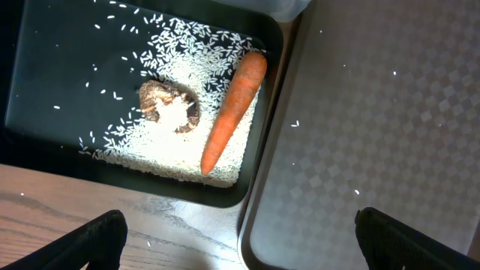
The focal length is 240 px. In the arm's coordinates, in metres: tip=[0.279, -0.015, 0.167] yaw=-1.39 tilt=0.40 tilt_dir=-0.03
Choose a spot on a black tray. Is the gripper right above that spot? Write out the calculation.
Black tray: at (32, 151)
Where the gripper would land: (227, 155)
Gap right in the picture ≈ -0.204 m
Gap up in the picture ≈ 0.006 m
Picture right, in the arm's axes = (cos(yaw), sin(yaw)) = (cos(-1.39), sin(-1.39)) = (0.180, -0.984)
Picture up, in the arm's axes = (-sin(yaw), cos(yaw)) = (0.984, 0.180)
Move = gap right × picture right + gap up × picture up = -0.204 × (0.180, -0.984) + 0.006 × (0.984, 0.180) = (-0.031, 0.202) m
New position = tip + move = (0.279, -0.015) + (-0.031, 0.202) = (0.248, 0.187) m
Length of the move = √((-0.031)² + 0.202²) = 0.204 m
Lined up (within 0.02 m)? 0.204 ≥ 0.02, so no
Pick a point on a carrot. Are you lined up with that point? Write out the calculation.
Carrot: at (250, 71)
Where the gripper would land: (227, 155)
Gap right in the picture ≈ 0.021 m
Gap up in the picture ≈ 0.085 m
Picture right, in the arm's axes = (cos(yaw), sin(yaw)) = (cos(-1.39), sin(-1.39)) = (0.180, -0.984)
Picture up, in the arm's axes = (-sin(yaw), cos(yaw)) = (0.984, 0.180)
Move = gap right × picture right + gap up × picture up = 0.021 × (0.180, -0.984) + 0.085 × (0.984, 0.180) = (0.087, -0.005) m
New position = tip + move = (0.279, -0.015) + (0.087, -0.005) = (0.366, -0.020) m
Length of the move = √(0.087² + (-0.005)²) = 0.087 m
Lined up (within 0.02 m)? 0.087 ≥ 0.02, so no
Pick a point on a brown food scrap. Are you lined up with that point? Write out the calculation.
Brown food scrap: at (157, 91)
Where the gripper would land: (227, 155)
Gap right in the picture ≈ -0.068 m
Gap up in the picture ≈ 0.066 m
Picture right, in the arm's axes = (cos(yaw), sin(yaw)) = (cos(-1.39), sin(-1.39)) = (0.180, -0.984)
Picture up, in the arm's axes = (-sin(yaw), cos(yaw)) = (0.984, 0.180)
Move = gap right × picture right + gap up × picture up = -0.068 × (0.180, -0.984) + 0.066 × (0.984, 0.180) = (0.053, 0.079) m
New position = tip + move = (0.279, -0.015) + (0.053, 0.079) = (0.332, 0.064) m
Length of the move = √(0.053² + 0.079²) = 0.095 m
Lined up (within 0.02 m)? 0.095 ≥ 0.02, so no
